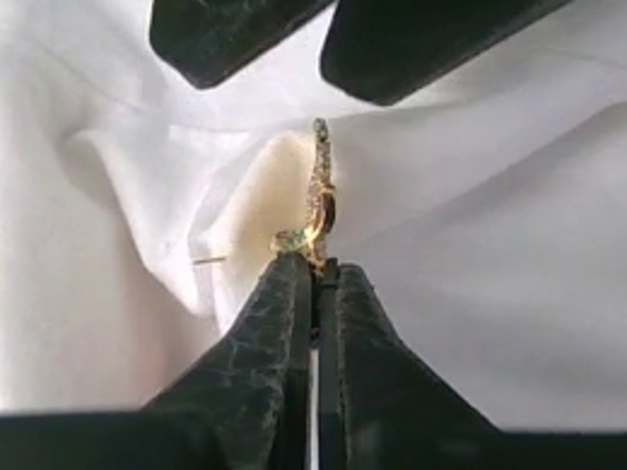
The point at <572, 27> appears at a camera distance of 0.186 m.
Along the camera's viewing axis, the point at <126, 394> is 0.189 m out.
A string stretched from the point at <560, 18> to the point at <601, 104> would measure 0.019 m.
